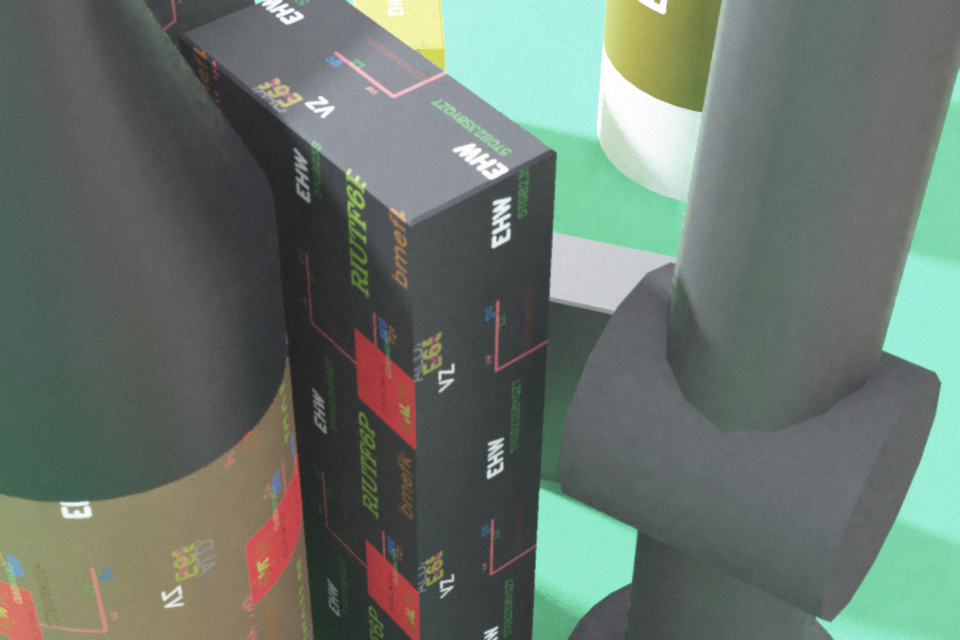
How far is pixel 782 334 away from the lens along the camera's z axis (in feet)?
1.09

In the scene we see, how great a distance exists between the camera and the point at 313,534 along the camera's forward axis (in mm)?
443

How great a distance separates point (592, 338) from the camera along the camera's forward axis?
0.48 m

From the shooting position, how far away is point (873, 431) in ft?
1.12

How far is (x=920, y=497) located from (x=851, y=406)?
19.5 centimetres

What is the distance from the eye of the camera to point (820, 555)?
0.34 metres

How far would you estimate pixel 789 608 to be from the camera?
385 millimetres

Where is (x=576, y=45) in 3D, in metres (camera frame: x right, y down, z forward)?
(0.039, -0.110, 0.701)

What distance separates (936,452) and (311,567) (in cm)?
20.5

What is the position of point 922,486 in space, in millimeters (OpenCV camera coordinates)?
(134, 51, 529)

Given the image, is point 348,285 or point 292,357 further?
point 292,357

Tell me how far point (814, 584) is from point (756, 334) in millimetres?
53

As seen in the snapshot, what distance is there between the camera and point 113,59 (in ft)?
0.95

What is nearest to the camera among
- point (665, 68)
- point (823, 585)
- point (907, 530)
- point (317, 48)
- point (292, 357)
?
point (823, 585)

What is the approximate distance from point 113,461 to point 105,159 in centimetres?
5.9

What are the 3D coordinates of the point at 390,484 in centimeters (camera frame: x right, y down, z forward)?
(-2.0, 3.7, 39.1)

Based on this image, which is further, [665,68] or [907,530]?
[665,68]

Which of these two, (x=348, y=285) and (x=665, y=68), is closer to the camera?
(x=348, y=285)

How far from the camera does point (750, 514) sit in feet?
1.14

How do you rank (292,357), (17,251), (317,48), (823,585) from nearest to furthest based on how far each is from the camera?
(17,251) → (823,585) → (317,48) → (292,357)

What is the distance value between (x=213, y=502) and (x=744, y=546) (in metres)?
0.11

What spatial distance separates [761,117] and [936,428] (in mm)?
265

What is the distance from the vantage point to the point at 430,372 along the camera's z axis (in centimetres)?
36.0
